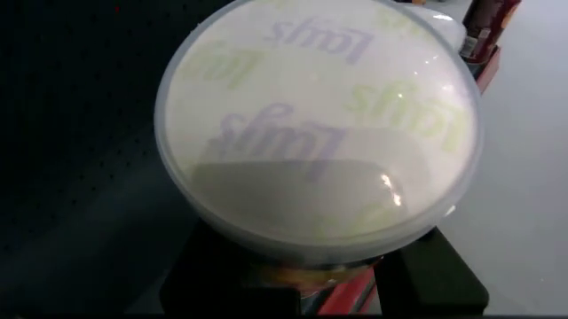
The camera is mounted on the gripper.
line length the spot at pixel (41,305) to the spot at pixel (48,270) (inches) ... 1.3
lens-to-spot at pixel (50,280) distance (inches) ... 11.7
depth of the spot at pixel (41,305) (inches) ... 11.2
